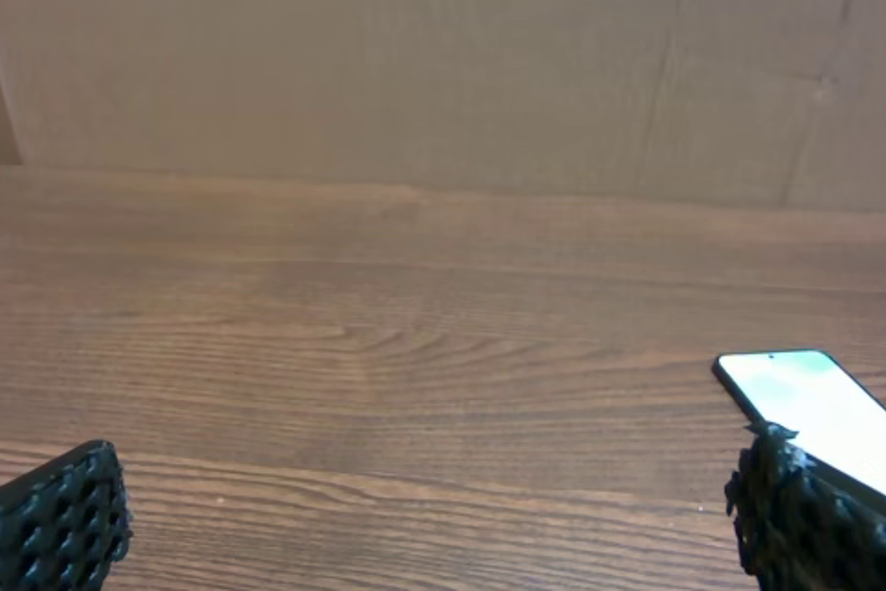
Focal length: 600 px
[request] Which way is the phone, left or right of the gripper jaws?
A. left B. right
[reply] B.
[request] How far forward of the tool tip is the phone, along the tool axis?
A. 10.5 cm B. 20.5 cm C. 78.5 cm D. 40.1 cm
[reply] B.
